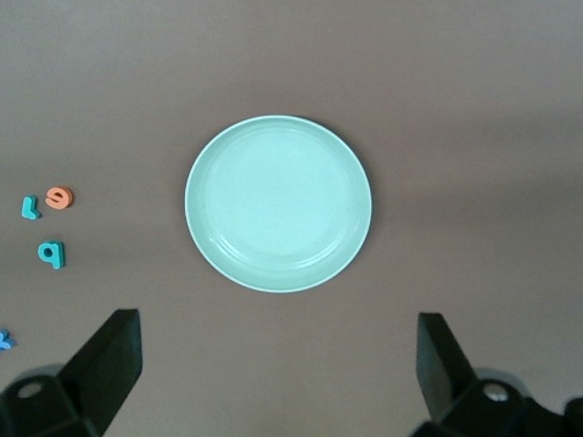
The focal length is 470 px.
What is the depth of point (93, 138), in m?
0.514
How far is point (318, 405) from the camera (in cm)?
58.7
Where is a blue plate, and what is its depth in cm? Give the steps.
Position in the image: (278, 195)
Edge pixels: (185, 203), (370, 203)
Span in the image = 370 - 185 = 185 px
Real span ~ 19.8 cm
Depth = focal length * real span / span in the image = 470 * 19.8 / 185 = 50.3 cm
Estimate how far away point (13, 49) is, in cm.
49.4
